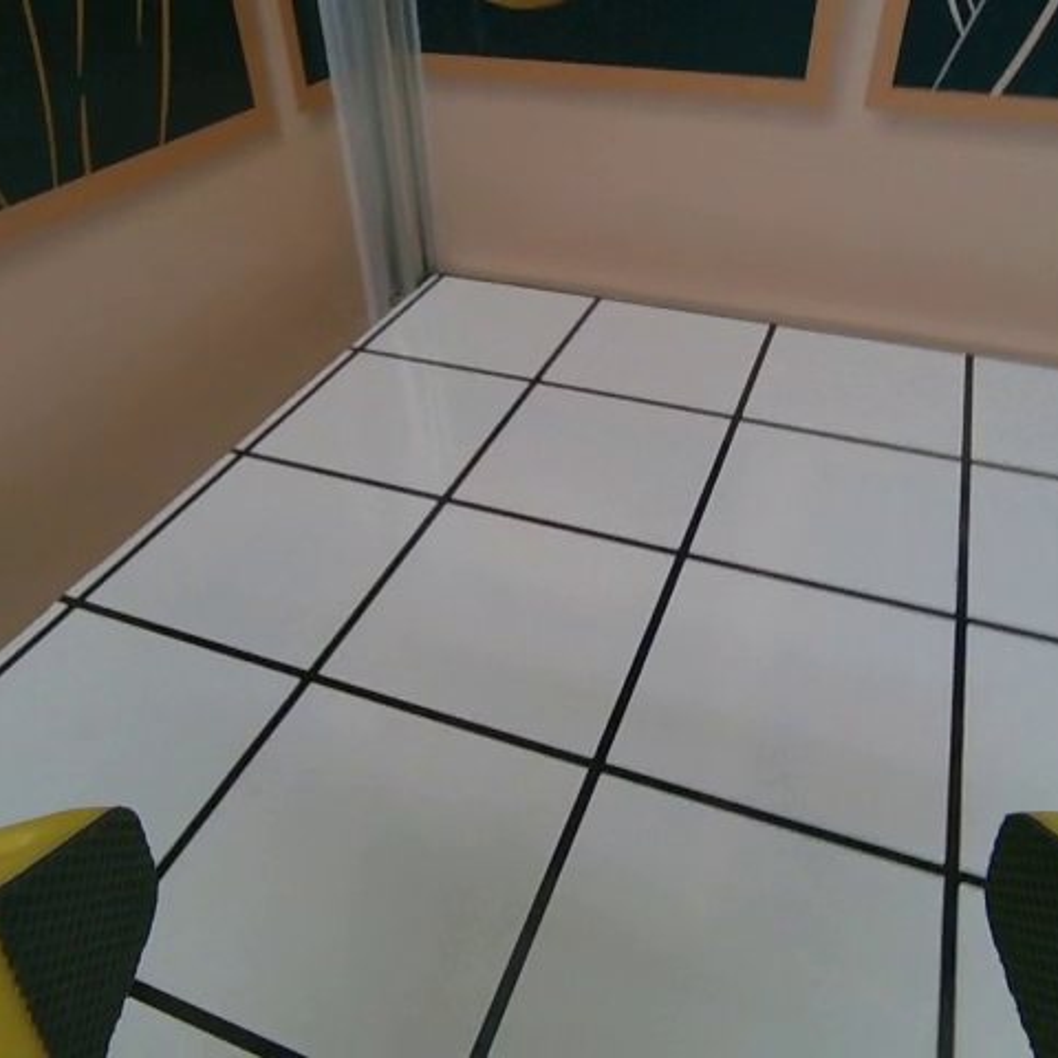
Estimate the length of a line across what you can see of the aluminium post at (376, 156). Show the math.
True span ≈ 4.8 cm
Edges: (344, 161), (423, 150)
Span in pixels = sqrt((423 - 344)^2 + (161 - 150)^2) = 80 px
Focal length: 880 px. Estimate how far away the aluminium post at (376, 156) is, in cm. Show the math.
Distance = focal length * true span / span in pixels = 880 * 4.8 / 80 = 52.8 cm
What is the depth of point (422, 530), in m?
0.343
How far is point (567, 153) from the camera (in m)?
0.493
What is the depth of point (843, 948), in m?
0.215
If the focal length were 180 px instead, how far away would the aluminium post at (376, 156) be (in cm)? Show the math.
Distance = focal length * true span / span in pixels = 180 * 4.8 / 80 = 10.8 cm
